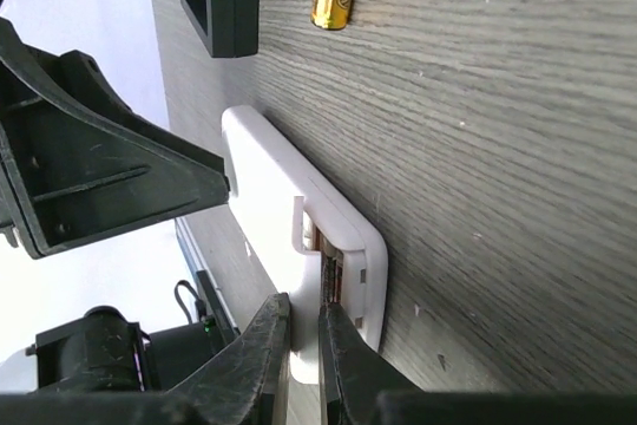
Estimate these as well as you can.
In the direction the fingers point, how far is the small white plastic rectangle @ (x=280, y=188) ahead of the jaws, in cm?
4.5 centimeters
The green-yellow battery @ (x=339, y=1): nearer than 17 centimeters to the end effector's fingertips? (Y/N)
Y
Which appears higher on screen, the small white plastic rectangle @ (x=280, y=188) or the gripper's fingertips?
the small white plastic rectangle @ (x=280, y=188)
